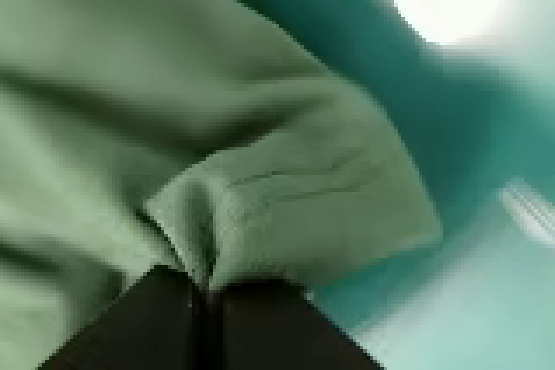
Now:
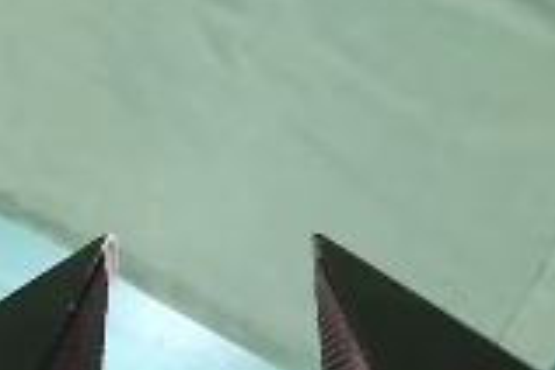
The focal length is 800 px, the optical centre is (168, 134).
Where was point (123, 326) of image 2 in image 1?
out of view
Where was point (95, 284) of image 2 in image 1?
on the gripper
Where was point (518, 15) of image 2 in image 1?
out of view
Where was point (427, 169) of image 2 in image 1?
out of view
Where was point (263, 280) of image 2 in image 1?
out of view
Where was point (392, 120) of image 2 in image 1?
out of view
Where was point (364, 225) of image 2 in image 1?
out of view
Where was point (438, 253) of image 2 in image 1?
out of view
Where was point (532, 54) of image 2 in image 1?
out of view
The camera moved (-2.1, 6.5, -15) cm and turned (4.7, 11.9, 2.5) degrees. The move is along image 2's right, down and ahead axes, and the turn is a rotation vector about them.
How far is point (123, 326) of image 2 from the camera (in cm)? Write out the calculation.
Same point in image 1: out of view, so can't triangulate
Estimated depth: about 41.0 cm
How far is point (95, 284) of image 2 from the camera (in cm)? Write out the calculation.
Same point in image 1: it moves with the camera, so can't triangulate
Estimated depth: about 14.8 cm
